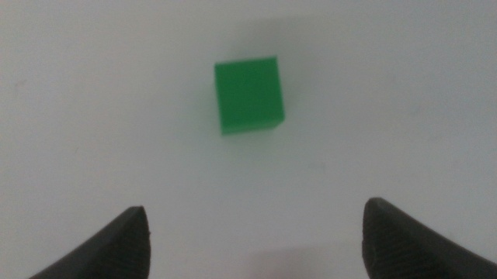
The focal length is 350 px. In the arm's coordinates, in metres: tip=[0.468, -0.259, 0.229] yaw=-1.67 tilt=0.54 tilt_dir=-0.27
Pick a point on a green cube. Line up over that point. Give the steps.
Green cube: pixel (247, 78)
Spot straight below the gripper: (236, 206)
Offset right in the picture ≈ 0.009 m
Offset up in the picture ≈ 0.094 m
Picture right, in the arm's axes = (cos(yaw), sin(yaw)) = (cos(-1.67), sin(-1.67)) = (-0.099, -0.995)
Picture up, in the arm's axes = (-sin(yaw), cos(yaw)) = (0.995, -0.099)
Move = offset right × picture right + offset up × picture up = 0.009 × (-0.099, -0.995) + 0.094 × (0.995, -0.099) = (0.093, -0.018) m
Target = tip + move = (0.468, -0.259) + (0.093, -0.018) = (0.561, -0.277) m
Distance to move = √(0.093² + (-0.018)²) = 0.095 m
Lined up before the move (within 0.02 m)? 0.095 ≥ 0.02, so no
